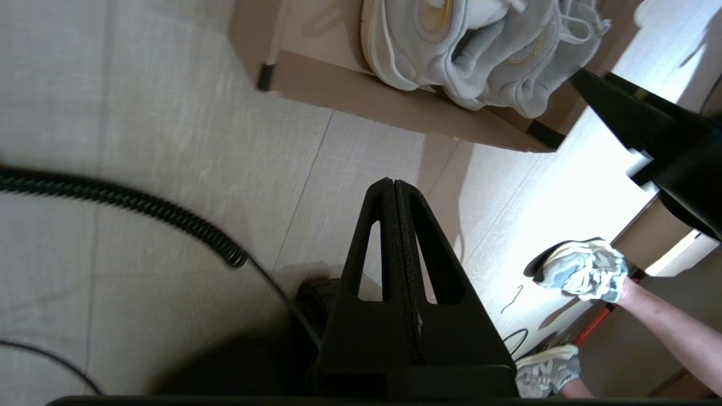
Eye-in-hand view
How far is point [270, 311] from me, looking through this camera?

54.7 cm.

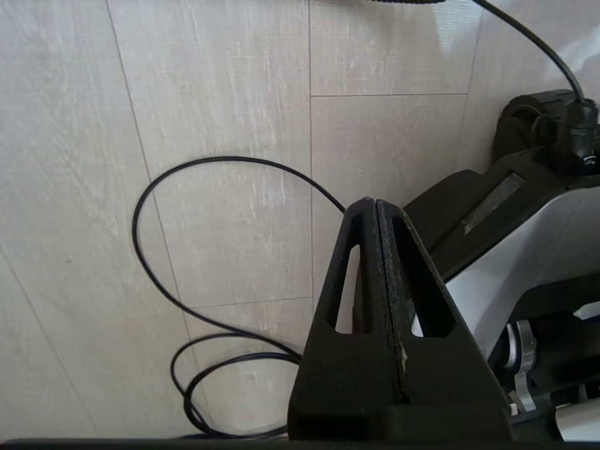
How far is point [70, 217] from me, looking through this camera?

54.9 cm.

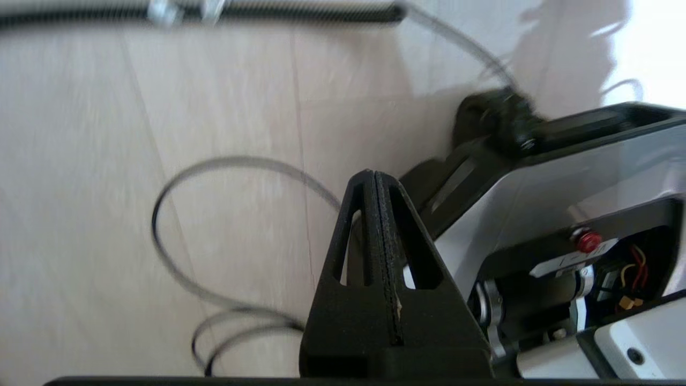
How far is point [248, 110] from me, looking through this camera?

48.9 cm.

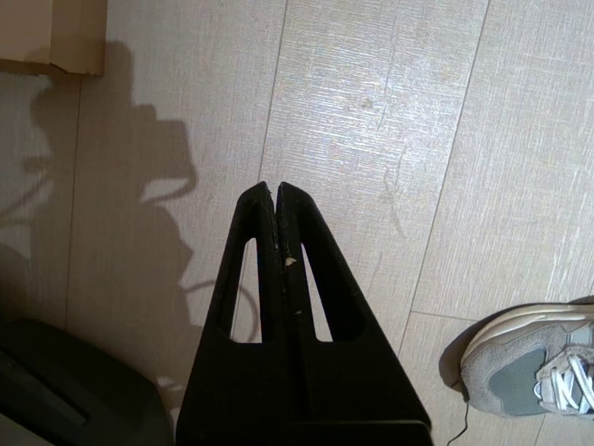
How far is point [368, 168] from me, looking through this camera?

56.9 cm.

